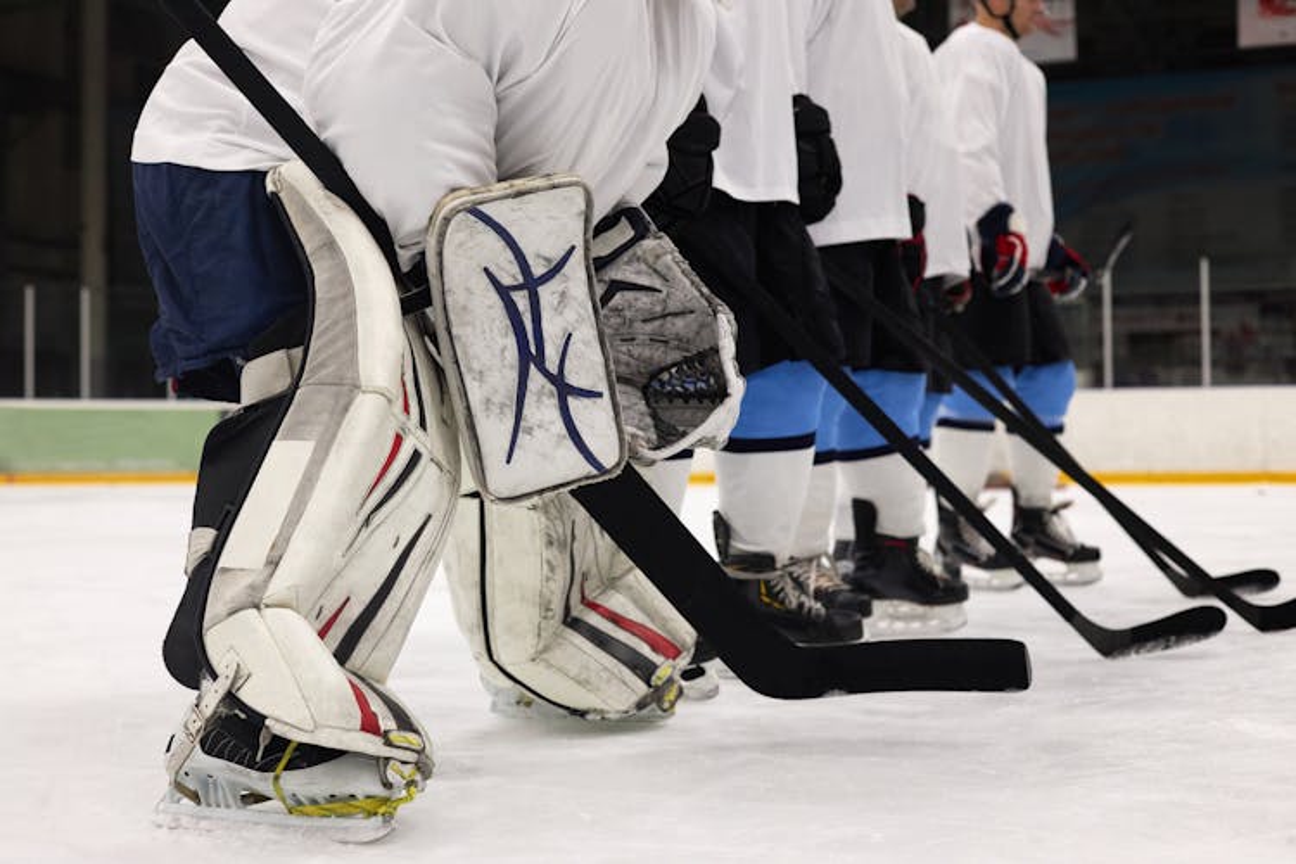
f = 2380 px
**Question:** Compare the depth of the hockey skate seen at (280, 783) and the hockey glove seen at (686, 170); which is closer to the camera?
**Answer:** the hockey skate

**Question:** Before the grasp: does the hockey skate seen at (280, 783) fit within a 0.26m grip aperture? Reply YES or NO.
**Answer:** YES

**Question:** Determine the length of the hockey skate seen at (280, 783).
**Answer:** about 0.31m

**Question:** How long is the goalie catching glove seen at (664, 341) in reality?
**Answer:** about 0.34m

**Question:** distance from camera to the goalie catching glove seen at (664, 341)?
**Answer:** about 3.30m

